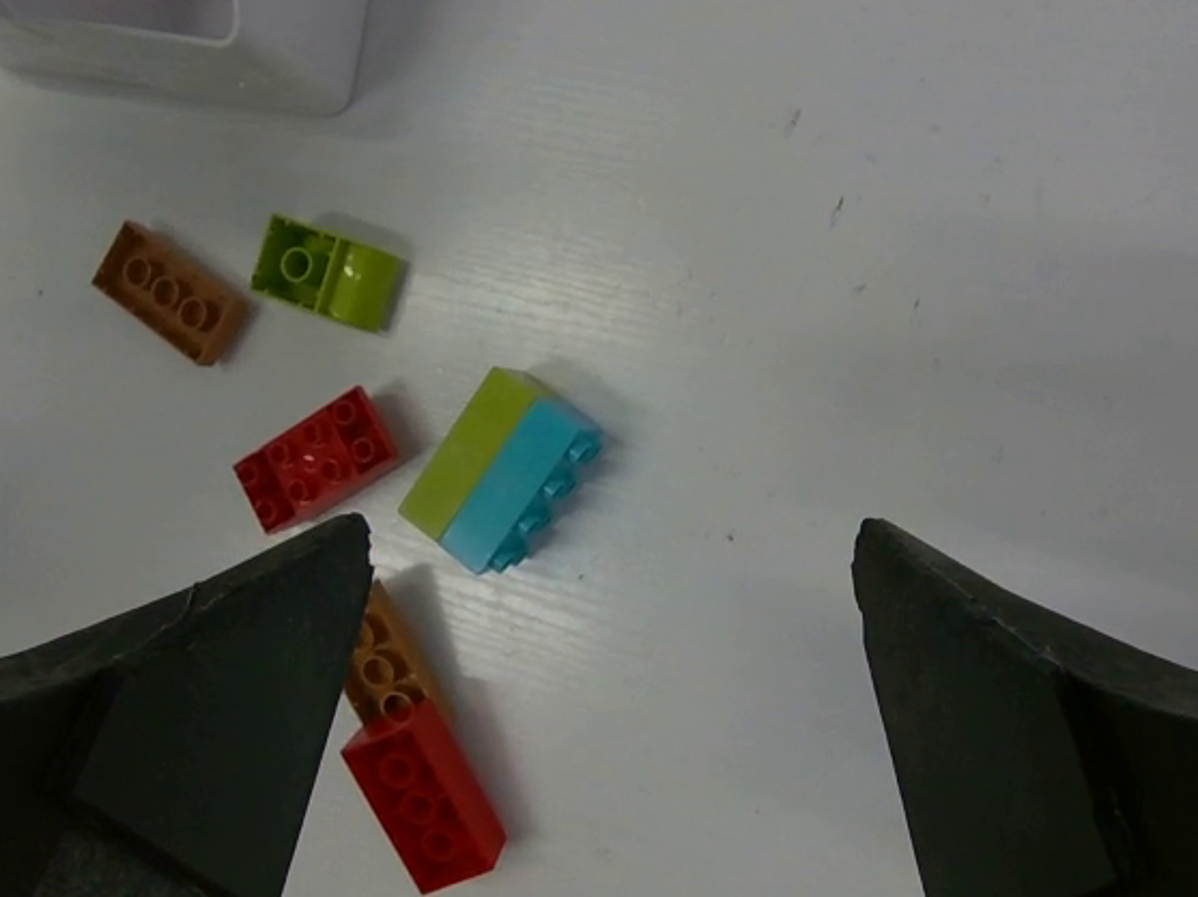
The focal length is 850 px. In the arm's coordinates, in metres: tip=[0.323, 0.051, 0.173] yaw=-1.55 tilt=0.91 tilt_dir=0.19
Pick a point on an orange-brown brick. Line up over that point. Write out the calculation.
Orange-brown brick: pixel (145, 274)
Going straight down, the gripper lands at: (727, 491)
Error right in the picture ≈ -0.246 m
Error up in the picture ≈ 0.090 m
Picture right, in the arm's axes = (cos(yaw), sin(yaw)) = (cos(-1.55), sin(-1.55)) = (0.021, -1.000)
Picture up, in the arm's axes = (-sin(yaw), cos(yaw)) = (1.000, 0.021)
Move = error right · picture right + error up · picture up = -0.246 · (0.021, -1.000) + 0.090 · (1.000, 0.021) = (0.085, 0.248) m
New position = tip + move = (0.323, 0.051) + (0.085, 0.248) = (0.408, 0.299) m
Distance to move = √(0.085² + 0.248²) = 0.262 m
Lined up already (within 0.02 m)? 0.262 ≥ 0.02, so no
